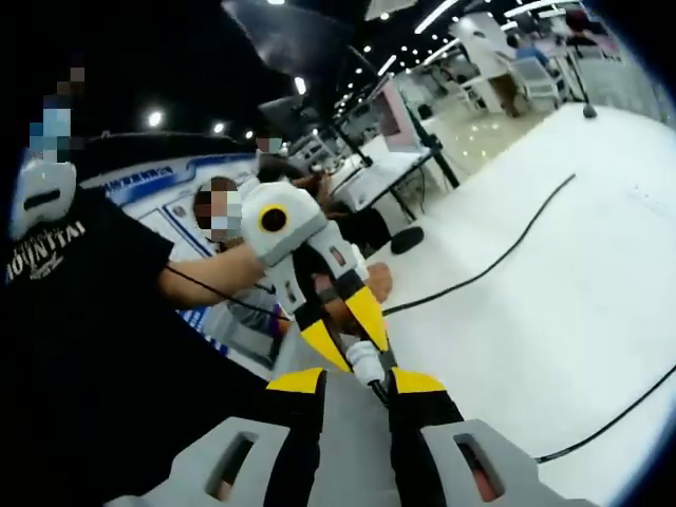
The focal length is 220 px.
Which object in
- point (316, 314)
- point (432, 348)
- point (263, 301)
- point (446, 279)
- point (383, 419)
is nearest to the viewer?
point (316, 314)

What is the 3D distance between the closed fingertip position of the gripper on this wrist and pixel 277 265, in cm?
12.9

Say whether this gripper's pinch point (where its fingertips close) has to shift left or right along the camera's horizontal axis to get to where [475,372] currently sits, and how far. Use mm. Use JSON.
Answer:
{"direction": "right", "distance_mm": 165}

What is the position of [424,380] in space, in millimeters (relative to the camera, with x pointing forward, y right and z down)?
(83, 33, 51)

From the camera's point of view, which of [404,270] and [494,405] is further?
[404,270]

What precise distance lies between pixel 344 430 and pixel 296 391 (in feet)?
0.818

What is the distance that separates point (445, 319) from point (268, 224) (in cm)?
30.3

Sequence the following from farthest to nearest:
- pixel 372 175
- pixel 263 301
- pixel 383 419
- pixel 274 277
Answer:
pixel 372 175 → pixel 263 301 → pixel 383 419 → pixel 274 277

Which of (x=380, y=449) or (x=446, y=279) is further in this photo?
(x=446, y=279)

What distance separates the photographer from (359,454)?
8.68 inches

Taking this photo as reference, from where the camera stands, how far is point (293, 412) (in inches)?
2.56

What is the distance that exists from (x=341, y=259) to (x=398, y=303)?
11.41 inches

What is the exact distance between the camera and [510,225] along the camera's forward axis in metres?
0.347

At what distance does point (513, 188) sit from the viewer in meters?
0.398

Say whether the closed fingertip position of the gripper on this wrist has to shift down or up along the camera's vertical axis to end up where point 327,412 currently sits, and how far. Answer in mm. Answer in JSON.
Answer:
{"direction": "down", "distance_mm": 152}

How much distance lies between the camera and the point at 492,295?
0.968ft

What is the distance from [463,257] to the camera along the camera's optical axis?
39.8cm

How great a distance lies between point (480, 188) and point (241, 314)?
2.556ft

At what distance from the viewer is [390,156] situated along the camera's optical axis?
0.756 metres

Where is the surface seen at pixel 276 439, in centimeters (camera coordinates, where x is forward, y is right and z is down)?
(4.9, -2.1, 5.3)

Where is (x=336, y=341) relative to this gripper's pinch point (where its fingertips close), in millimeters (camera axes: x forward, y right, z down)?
(35, -13, -3)

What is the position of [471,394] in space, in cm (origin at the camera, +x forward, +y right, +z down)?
(21.7, 15.8, 16.9)

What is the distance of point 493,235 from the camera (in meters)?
0.370

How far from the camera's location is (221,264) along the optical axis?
12.97 inches

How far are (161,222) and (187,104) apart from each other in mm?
1824

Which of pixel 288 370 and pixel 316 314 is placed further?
pixel 288 370

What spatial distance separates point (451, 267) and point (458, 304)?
9.4cm
